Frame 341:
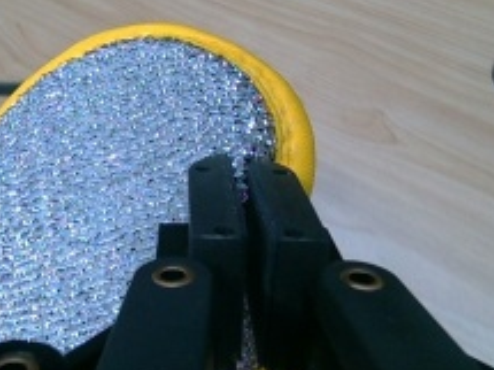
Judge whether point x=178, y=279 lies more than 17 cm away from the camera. no
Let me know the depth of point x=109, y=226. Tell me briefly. It's 12.9 cm away.
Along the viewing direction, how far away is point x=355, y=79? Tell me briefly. That's 35.3 cm.
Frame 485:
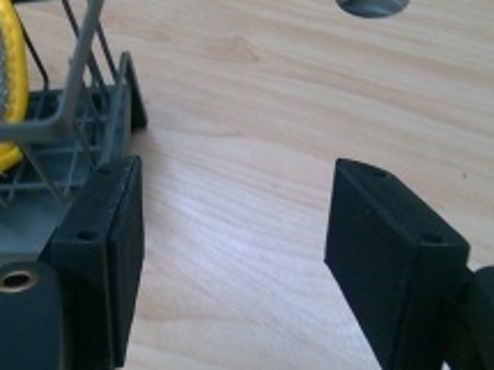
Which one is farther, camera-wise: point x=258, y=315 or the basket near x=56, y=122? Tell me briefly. That's point x=258, y=315.
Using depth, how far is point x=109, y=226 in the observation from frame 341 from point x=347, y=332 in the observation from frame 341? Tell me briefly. Straight line: 8.1 cm.
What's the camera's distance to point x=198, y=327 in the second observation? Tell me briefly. Estimated at 22.9 cm.
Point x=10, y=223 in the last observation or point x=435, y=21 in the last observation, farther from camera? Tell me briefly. Point x=435, y=21 in the last observation lies farther out.
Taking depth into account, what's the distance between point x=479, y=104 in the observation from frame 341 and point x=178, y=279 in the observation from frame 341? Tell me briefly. 30.3 cm or so.
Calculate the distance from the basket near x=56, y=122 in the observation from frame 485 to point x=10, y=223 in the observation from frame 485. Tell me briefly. About 10.8 cm apart.
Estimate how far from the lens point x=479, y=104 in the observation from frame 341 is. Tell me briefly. Roughly 32.7 cm.
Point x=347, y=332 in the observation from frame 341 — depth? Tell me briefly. Its depth is about 6.5 cm.
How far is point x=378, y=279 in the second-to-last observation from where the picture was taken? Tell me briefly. 7.4 cm from the camera.
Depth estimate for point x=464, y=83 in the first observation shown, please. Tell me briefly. The depth is 33.7 cm.
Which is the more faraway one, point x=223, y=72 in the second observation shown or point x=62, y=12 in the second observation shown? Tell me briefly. I think point x=62, y=12 in the second observation shown.
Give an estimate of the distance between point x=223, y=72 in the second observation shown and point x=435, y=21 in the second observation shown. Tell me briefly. Best guess: 14.2 cm.
